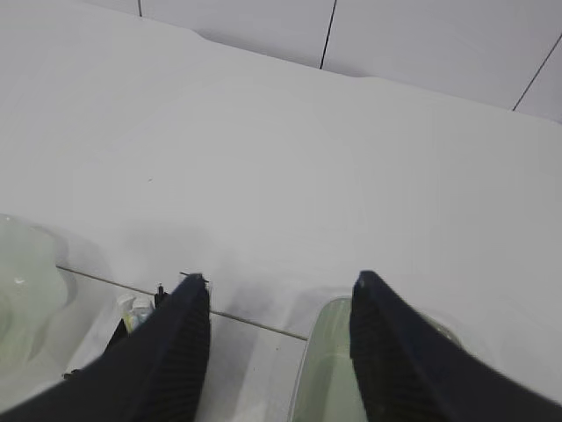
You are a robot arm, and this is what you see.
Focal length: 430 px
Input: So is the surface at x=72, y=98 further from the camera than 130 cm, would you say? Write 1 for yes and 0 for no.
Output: 0
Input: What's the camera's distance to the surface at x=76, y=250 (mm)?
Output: ~539 mm
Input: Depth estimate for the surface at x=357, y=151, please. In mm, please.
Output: ~727 mm
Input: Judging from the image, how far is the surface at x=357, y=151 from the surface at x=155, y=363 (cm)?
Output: ~67.7 cm
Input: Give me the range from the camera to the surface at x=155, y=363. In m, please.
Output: ~0.075 m
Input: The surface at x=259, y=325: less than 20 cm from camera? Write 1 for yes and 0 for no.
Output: 0
